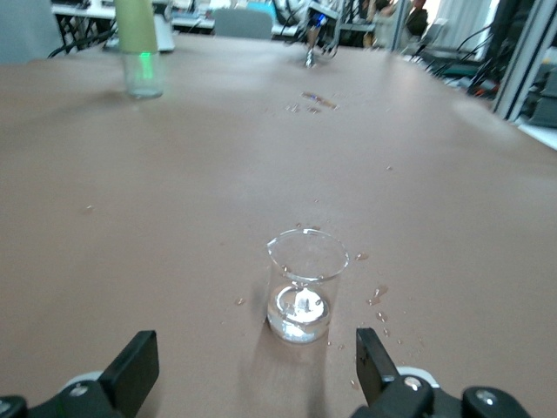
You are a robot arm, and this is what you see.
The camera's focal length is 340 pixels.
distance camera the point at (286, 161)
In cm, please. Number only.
47.3
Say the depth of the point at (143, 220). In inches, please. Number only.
13.0
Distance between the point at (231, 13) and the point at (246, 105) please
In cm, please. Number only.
220.9
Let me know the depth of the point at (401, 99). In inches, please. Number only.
32.9
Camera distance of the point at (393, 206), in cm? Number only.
38.8
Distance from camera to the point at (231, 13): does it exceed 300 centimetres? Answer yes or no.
no
